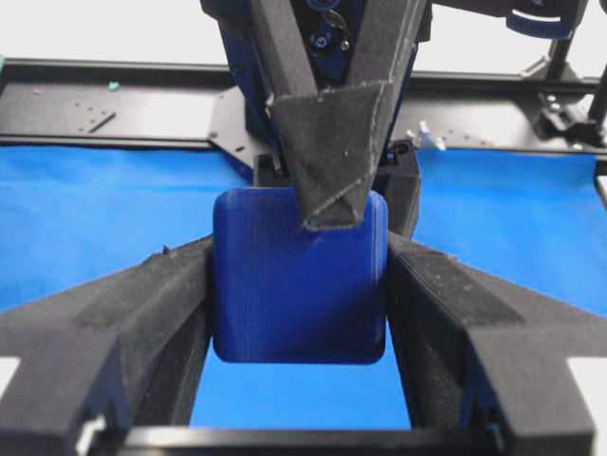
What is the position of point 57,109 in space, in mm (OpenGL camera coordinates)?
(-281, 136, -718)

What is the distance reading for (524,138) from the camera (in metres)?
0.690

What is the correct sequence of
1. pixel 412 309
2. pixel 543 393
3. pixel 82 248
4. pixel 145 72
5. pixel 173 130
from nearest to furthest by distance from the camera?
pixel 543 393 → pixel 412 309 → pixel 82 248 → pixel 173 130 → pixel 145 72

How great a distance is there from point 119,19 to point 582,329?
93.2 cm

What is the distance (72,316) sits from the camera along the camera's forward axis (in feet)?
0.323

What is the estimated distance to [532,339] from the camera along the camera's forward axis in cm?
9.0

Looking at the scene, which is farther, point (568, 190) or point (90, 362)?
point (568, 190)

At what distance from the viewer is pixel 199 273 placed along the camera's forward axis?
0.143 metres

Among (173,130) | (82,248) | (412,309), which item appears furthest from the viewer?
(173,130)

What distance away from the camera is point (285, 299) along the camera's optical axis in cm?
15.1

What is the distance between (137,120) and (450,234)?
1.244ft

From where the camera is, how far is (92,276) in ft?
1.707

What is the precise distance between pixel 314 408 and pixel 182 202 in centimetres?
25.3

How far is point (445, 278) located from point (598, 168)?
1.974 ft

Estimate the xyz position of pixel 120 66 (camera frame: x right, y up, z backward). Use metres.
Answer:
(-0.220, 0.201, -0.770)

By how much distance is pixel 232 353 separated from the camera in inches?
5.97

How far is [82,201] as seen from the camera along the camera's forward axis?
23.27 inches

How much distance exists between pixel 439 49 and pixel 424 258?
78.0 cm

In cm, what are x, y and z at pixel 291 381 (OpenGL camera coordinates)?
(-0.1, -11.7, -44.9)

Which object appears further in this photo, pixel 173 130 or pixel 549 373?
pixel 173 130

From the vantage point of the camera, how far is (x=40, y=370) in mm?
88

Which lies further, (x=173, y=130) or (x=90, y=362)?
(x=173, y=130)

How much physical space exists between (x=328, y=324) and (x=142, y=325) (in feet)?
0.184
